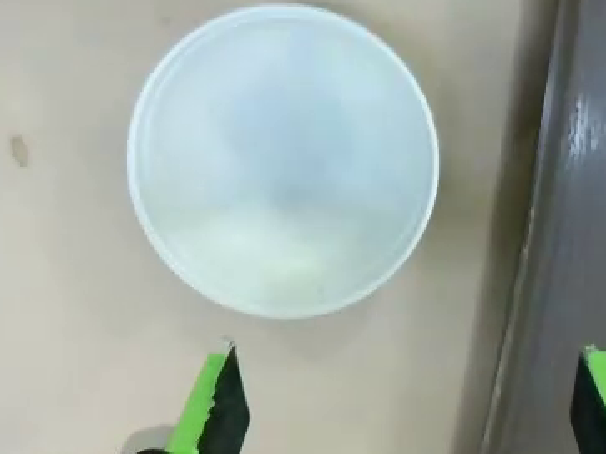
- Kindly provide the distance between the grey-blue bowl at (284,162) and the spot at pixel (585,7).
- Estimated: 0.146 m.
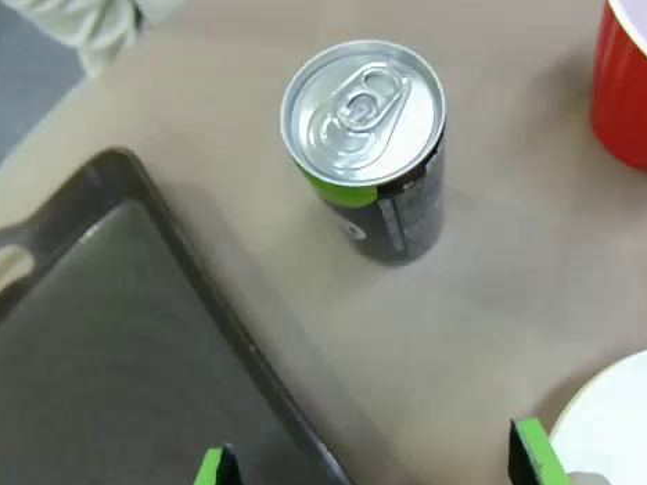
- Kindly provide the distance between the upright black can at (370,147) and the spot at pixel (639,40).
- Estimated: 0.111 m.
